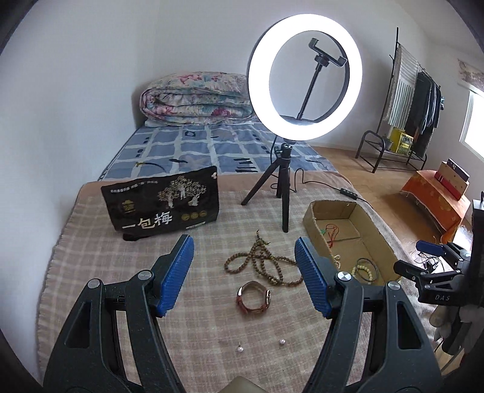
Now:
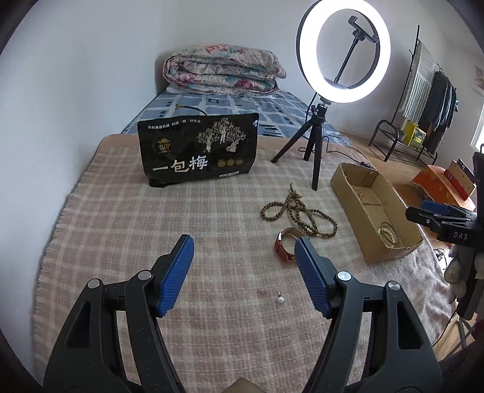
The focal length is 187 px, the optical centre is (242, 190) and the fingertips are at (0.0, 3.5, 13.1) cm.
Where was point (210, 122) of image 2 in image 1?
[168, 181]
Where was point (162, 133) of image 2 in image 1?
[125, 195]
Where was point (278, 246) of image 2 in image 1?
[238, 301]
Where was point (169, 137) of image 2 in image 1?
[132, 198]
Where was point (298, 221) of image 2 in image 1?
[262, 272]
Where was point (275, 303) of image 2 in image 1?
[236, 352]
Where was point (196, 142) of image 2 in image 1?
[157, 200]
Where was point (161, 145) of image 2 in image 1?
[126, 206]
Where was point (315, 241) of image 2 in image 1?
[279, 291]
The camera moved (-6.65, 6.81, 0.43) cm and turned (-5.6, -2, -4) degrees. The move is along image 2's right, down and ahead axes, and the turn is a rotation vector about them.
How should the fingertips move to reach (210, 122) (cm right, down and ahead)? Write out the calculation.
In image 1: (168, 181)
Lens distortion: too large to triangulate
Estimated depth ~ 32.6 cm
Right of the camera ~ -5.8 cm
Down from the camera ~ -12.6 cm
Offset = (right, down, depth) - fingertips = (-5.8, -12.6, 32.6) - (0.0, 3.5, 13.1) = (-5.8, -16.1, 19.5) cm
Between the fingers? no
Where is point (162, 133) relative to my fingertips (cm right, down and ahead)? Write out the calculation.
In image 1: (125, 195)
Lens distortion: too large to triangulate
Estimated depth ~ 30.5 cm
Right of the camera ~ -14.4 cm
Down from the camera ~ -10.3 cm
Offset = (right, down, depth) - fingertips = (-14.4, -10.3, 30.5) - (0.0, 3.5, 13.1) = (-14.4, -13.8, 17.4) cm
Between the fingers? no
